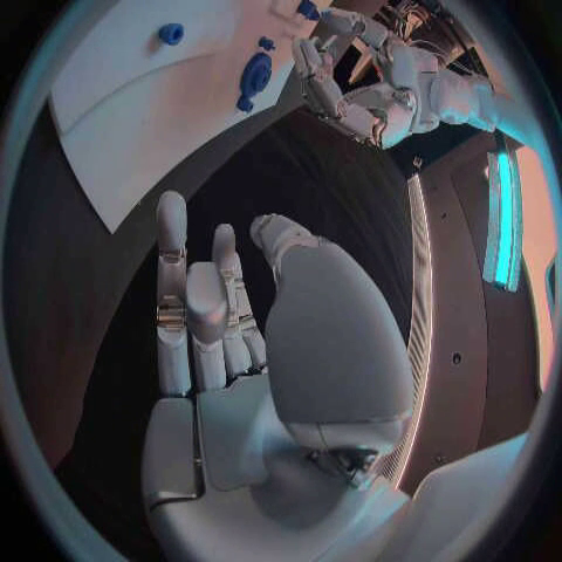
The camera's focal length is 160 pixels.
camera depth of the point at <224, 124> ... 19 cm.
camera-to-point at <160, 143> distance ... 11 cm.
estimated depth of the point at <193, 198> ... 26 cm.
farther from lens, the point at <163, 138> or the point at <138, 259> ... The point at <138, 259>.
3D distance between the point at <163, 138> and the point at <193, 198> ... 16 cm.
